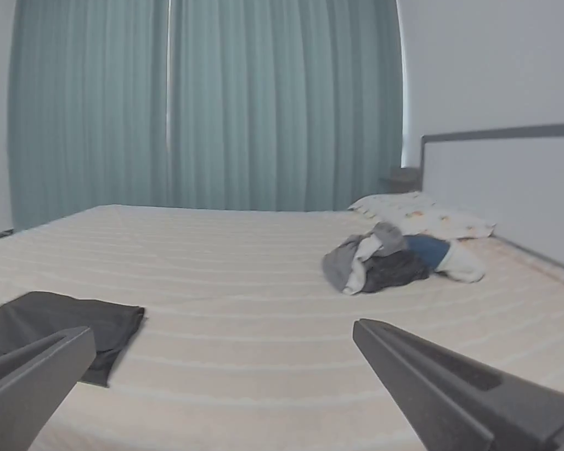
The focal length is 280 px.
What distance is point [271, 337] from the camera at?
1.7 ft.
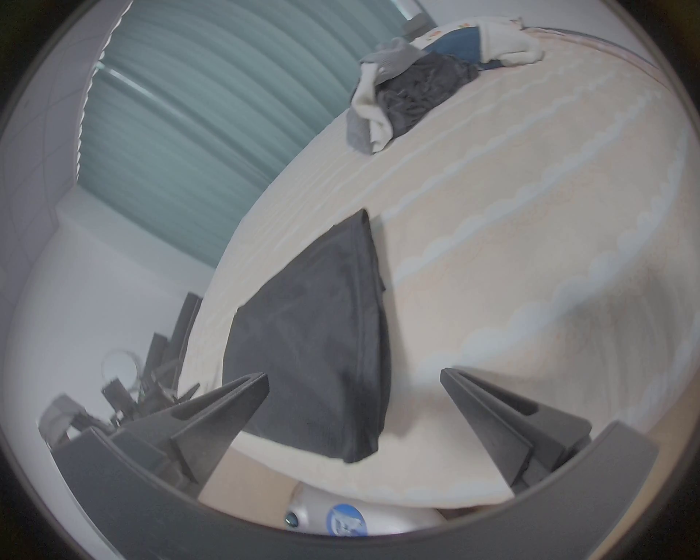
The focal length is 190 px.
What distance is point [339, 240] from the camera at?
0.6 ft.
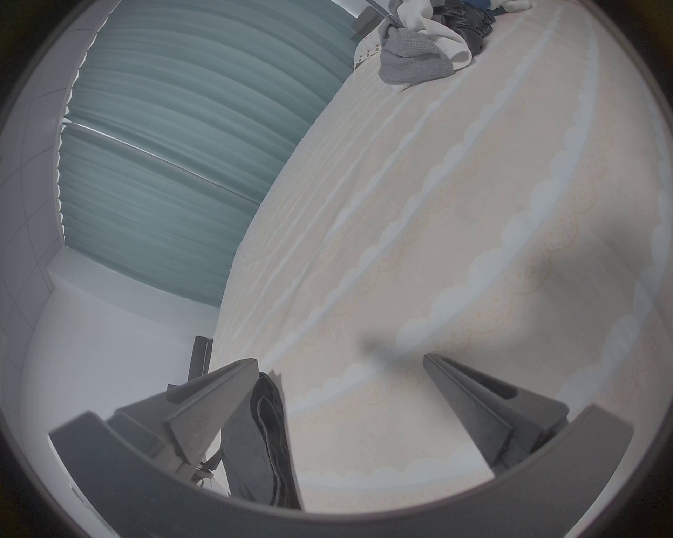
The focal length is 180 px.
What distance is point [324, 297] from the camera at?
0.6 ft.
